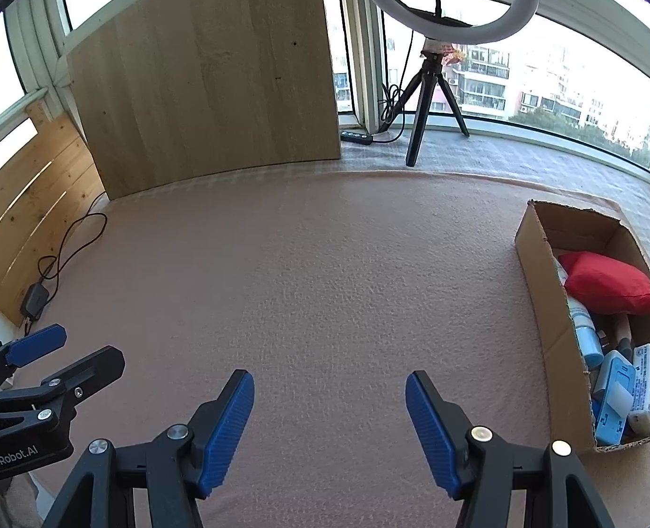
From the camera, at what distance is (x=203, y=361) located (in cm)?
24.2

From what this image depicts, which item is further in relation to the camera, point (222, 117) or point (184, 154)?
point (184, 154)

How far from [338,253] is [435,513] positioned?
25.5 cm

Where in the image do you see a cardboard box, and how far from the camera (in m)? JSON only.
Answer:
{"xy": [535, 274], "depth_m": 0.226}

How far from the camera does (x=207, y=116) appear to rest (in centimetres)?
40.9

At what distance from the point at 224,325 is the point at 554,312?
29.8 cm

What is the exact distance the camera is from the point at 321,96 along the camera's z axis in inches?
14.84

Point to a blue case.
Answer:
(615, 397)

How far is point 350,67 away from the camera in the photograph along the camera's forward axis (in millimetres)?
439

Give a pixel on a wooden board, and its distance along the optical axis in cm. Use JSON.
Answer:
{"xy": [204, 85], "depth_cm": 37.3}

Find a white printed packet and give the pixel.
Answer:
(646,388)

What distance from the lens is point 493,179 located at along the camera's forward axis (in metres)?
0.36

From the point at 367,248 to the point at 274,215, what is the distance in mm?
132

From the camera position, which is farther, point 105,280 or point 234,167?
point 234,167

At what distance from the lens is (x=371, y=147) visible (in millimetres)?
454

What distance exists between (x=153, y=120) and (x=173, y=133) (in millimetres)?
52

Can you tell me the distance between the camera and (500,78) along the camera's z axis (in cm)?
41.3

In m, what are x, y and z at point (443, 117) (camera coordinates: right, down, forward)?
(0.229, -0.297, 0.492)

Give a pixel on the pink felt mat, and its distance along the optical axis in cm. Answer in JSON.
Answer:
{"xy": [327, 279], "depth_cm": 28.3}

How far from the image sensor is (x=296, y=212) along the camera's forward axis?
0.36 m

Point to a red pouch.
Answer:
(608,281)

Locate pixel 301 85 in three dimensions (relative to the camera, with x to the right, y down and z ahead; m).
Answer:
(-0.035, -0.263, 0.370)
